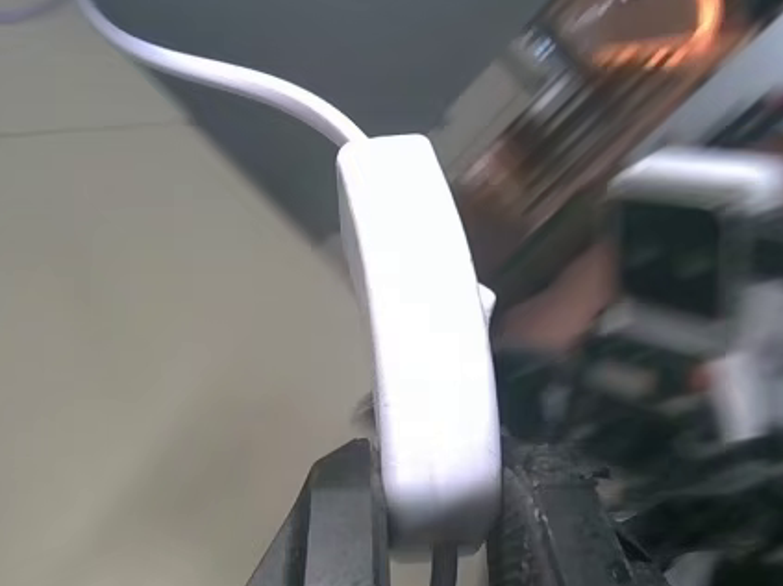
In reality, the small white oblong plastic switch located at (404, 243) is 1.4 centimetres wide.
